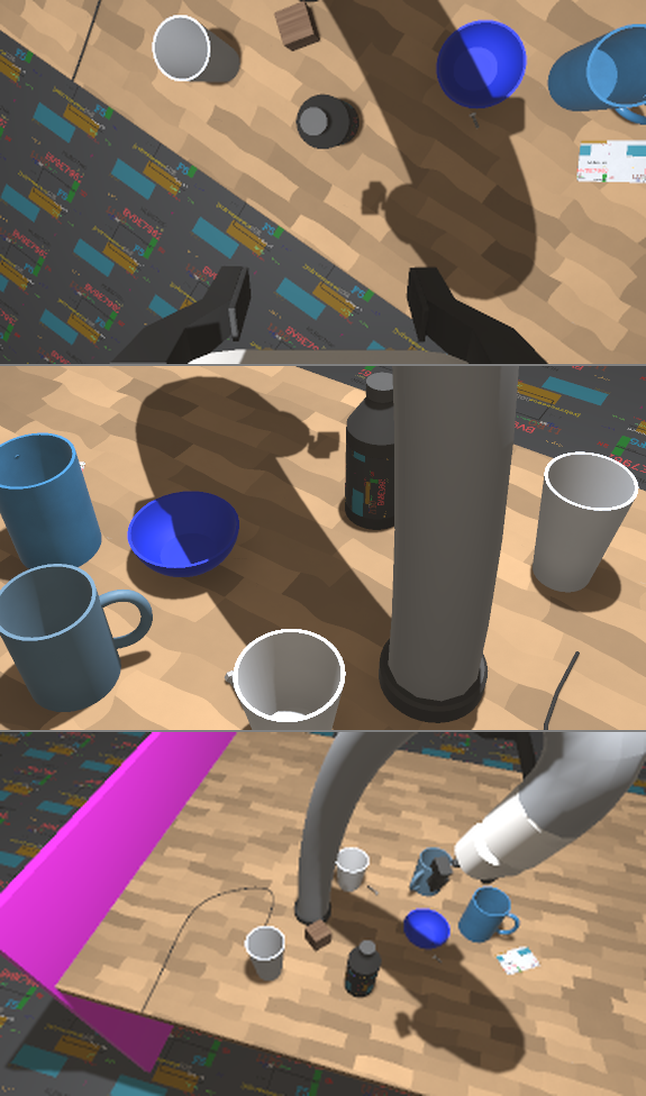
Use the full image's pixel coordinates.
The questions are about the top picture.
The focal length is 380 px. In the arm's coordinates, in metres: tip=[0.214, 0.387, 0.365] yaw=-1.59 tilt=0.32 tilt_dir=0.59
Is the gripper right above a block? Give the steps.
Block: pixel (297, 26)
Spot straight below the gripper: (380, 172)
Gap right in the picture ≈ -0.112 m
Gap up in the picture ≈ 0.199 m
Picture right, in the arm's axes = (cos(yaw), sin(yaw)) = (cos(-1.59), sin(-1.59)) = (-0.019, -1.000)
Picture up, in the arm's axes = (-sin(yaw), cos(yaw)) = (1.000, -0.019)
Move = gap right × picture right + gap up × picture up = -0.112 × (-0.019, -1.000) + 0.199 × (1.000, -0.019) = (0.201, 0.108) m
Target = tip + move = (0.214, 0.387) + (0.201, 0.108) = (0.415, 0.495) m
Distance to move = √(0.201² + 0.108²) = 0.228 m
Lined up (within 0.02 m)? 0.228 ≥ 0.02, so no
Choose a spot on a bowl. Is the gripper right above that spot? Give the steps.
Bowl: pixel (481, 63)
Spot straight below the gripper: (380, 172)
Gap right in the picture ≈ 0.131 m
Gap up in the picture ≈ 0.149 m
Picture right, in the arm's axes = (cos(yaw), sin(yaw)) = (cos(-1.59), sin(-1.59)) = (-0.019, -1.000)
Picture up, in the arm's axes = (-sin(yaw), cos(yaw)) = (1.000, -0.019)
Move = gap right × picture right + gap up × picture up = 0.131 × (-0.019, -1.000) + 0.149 × (1.000, -0.019) = (0.147, -0.134) m
Target = tip + move = (0.214, 0.387) + (0.147, -0.134) = (0.361, 0.253) m
Distance to move = √(0.147² + (-0.134)²) = 0.199 m
Lined up (within 0.02 m)? 0.199 ≥ 0.02, so no
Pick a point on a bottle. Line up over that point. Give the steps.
Bottle: pixel (327, 122)
Spot straight below the gripper: (380, 172)
Gap right in the picture ≈ -0.049 m
Gap up in the picture ≈ 0.071 m
Picture right, in the arm's axes = (cos(yaw), sin(yaw)) = (cos(-1.59), sin(-1.59)) = (-0.019, -1.000)
Picture up, in the arm's axes = (-sin(yaw), cos(yaw)) = (1.000, -0.019)
Move = gap right × picture right + gap up × picture up = -0.049 × (-0.019, -1.000) + 0.071 × (1.000, -0.019) = (0.072, 0.048) m
Target = tip + move = (0.214, 0.387) + (0.072, 0.048) = (0.286, 0.435) m
Distance to move = √(0.072² + 0.048²) = 0.087 m
Lined up before moving (within 0.02 m)? 0.087 ≥ 0.02, so no
